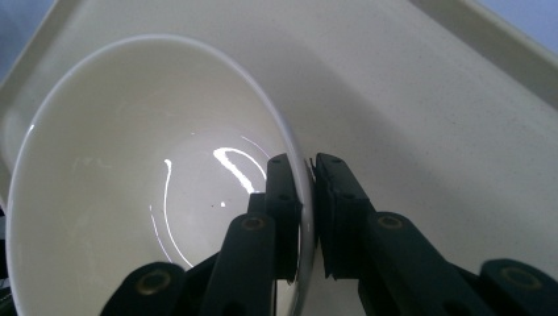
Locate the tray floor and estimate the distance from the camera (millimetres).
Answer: (428, 99), 122 millimetres
